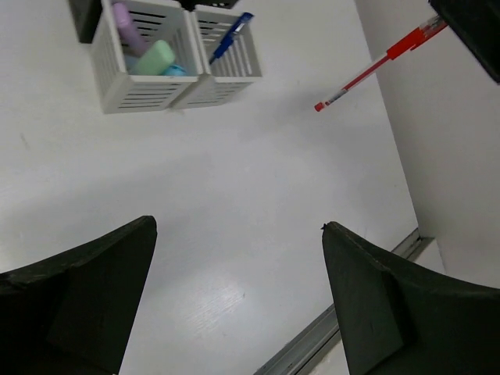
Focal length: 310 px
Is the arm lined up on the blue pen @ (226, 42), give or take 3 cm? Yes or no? No.
